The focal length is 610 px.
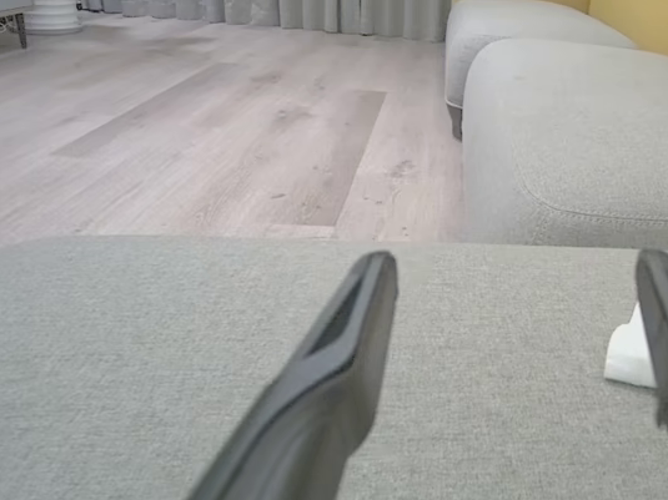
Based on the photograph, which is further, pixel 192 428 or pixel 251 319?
pixel 251 319

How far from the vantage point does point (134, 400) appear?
0.976 feet

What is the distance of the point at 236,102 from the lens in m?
2.154

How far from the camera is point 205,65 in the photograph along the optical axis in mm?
2665

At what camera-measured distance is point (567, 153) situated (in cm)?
67.0

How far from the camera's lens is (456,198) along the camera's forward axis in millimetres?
1431

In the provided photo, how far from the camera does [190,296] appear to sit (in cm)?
38.1

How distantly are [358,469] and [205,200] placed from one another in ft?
4.087

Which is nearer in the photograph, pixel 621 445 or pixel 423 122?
pixel 621 445

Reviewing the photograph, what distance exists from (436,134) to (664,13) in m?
0.775

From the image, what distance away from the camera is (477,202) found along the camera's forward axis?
2.670 feet

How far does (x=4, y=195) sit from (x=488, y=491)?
1456mm

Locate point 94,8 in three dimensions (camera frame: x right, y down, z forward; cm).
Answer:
(-128.2, -134.4, 376.2)

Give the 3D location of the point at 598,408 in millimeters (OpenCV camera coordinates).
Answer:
(115, 72, 255)

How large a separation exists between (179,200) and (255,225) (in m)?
0.214

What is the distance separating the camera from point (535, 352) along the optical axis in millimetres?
295

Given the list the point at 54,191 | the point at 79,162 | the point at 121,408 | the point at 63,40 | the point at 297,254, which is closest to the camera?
the point at 121,408

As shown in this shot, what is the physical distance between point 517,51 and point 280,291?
3.568ft

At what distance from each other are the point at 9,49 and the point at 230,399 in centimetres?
287.6

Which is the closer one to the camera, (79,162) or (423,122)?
(79,162)

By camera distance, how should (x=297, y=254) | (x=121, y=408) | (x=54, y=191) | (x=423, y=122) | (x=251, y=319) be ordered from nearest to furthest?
(x=121, y=408), (x=251, y=319), (x=297, y=254), (x=54, y=191), (x=423, y=122)

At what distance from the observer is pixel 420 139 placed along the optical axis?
1847 millimetres

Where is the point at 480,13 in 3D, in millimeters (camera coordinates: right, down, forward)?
(477, -800, 1973)
